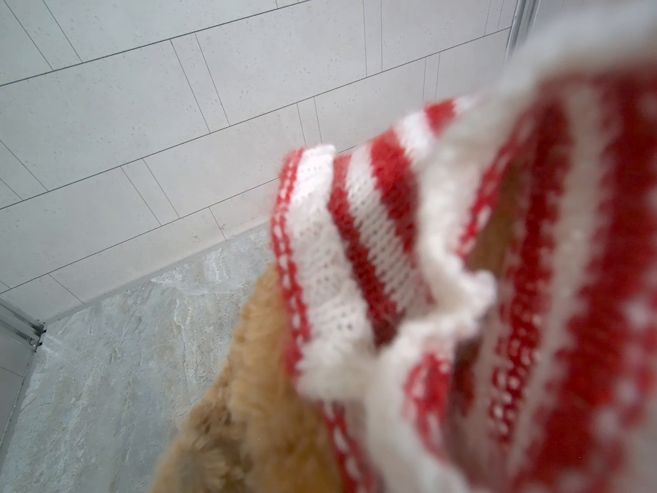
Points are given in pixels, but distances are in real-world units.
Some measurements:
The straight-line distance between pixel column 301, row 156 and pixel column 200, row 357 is 16.7 inches.
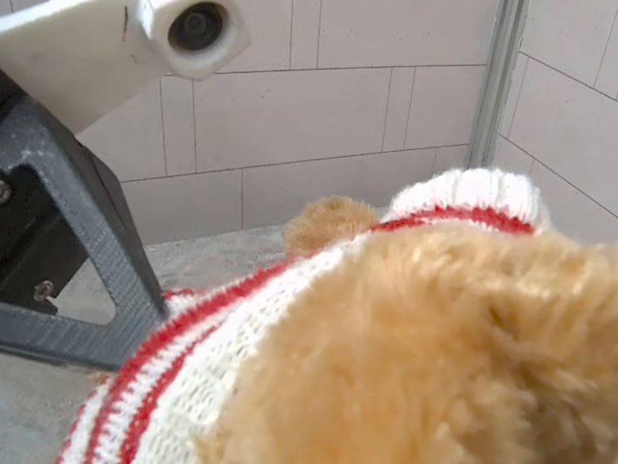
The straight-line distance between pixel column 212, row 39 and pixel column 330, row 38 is 22.0 inches.
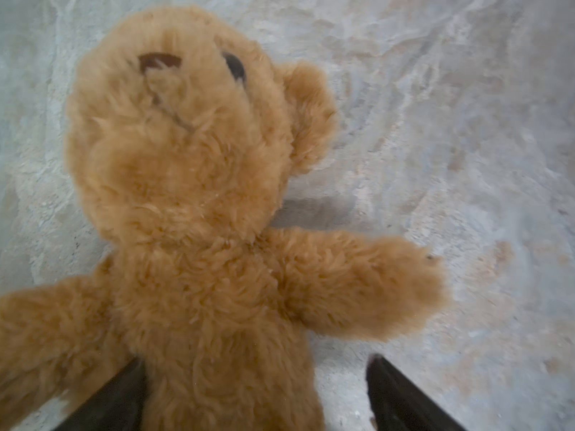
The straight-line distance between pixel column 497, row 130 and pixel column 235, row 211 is 7.7 inches.
